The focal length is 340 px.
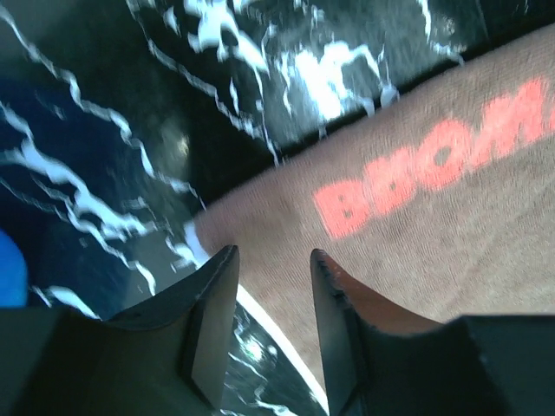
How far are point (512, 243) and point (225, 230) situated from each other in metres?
0.161

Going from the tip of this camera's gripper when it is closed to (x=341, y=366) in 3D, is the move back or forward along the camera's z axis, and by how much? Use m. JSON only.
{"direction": "back", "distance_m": 0.074}

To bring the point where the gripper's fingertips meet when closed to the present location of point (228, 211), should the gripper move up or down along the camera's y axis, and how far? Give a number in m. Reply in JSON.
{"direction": "up", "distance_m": 0.019}

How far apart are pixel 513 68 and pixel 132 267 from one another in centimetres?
20.8

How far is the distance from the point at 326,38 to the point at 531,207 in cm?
14.1

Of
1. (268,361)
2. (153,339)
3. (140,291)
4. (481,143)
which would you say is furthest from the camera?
(268,361)

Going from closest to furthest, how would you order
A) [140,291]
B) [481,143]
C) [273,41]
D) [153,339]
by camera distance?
[153,339]
[273,41]
[481,143]
[140,291]

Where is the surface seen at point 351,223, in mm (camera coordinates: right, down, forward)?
(37, 6, 172)

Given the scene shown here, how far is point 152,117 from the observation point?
0.478 feet

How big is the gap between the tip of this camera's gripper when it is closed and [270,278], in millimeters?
41

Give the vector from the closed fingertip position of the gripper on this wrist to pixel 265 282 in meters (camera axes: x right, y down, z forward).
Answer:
(-0.005, 0.020, 0.038)

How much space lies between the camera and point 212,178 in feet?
0.530

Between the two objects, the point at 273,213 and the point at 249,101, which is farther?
the point at 273,213

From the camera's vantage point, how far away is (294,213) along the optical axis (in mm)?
173

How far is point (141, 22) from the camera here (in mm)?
129

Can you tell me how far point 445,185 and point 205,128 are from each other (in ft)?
0.389

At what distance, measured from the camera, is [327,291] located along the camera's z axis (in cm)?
9.5

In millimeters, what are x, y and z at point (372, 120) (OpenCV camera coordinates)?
(43, -42, 156)

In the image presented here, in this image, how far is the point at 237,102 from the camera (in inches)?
5.79

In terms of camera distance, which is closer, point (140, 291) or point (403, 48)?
point (403, 48)

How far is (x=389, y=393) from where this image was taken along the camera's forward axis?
2.10 inches

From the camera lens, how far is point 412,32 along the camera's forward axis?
142 millimetres

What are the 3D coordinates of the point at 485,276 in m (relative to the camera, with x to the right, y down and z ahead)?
(0.123, 0.039, 0.199)

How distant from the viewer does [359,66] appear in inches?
5.76

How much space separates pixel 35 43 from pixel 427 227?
7.57 inches

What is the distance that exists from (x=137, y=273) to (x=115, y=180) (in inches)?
2.12
